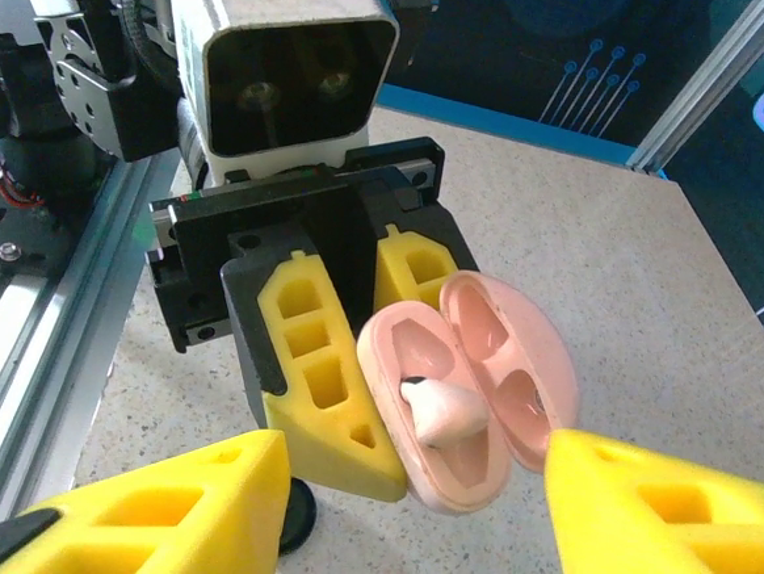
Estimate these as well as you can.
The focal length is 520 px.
To point directly at the black disc at pixel 299,518, which way does the arm need to shift in the wrist camera view, upward or downward?
Down.
Is the black disc at pixel 299,518 on the gripper's right or left side?
Left.
fingers -> the pink charging case at pixel 490,343: lateral, vertical, depth? (in cm)
1.8 centimeters to the right, 0.2 centimeters up, 3.3 centimeters forward.
How far apart are the fingertips and the earbud at pixel 449,413? (in cm)
1.4 centimeters.
Distance from the jaw tips to the black disc at pixel 299,518 along the approach axis? (in cm)
14.8 centimeters.
